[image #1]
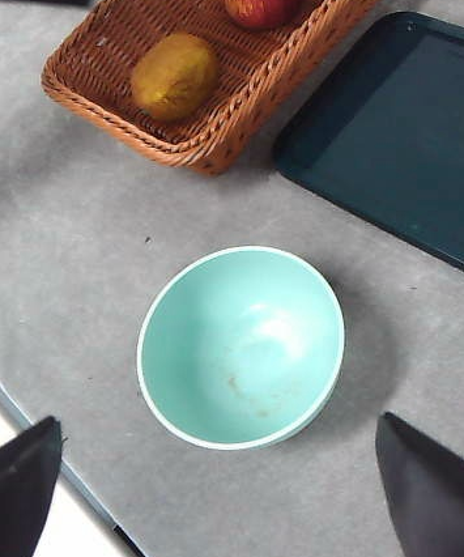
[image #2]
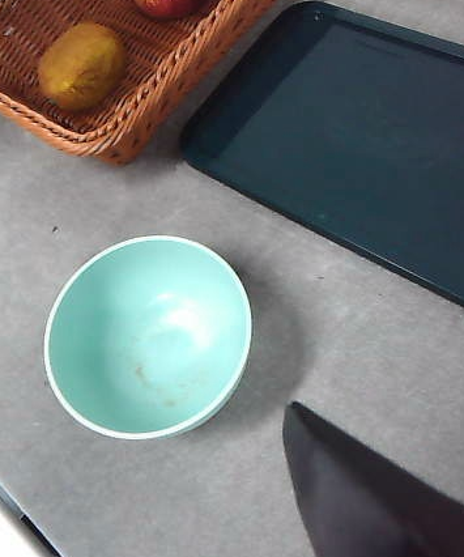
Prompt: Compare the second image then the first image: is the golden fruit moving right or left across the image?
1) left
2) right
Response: 2

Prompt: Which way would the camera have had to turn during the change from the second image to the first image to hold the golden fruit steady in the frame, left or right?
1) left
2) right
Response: 2

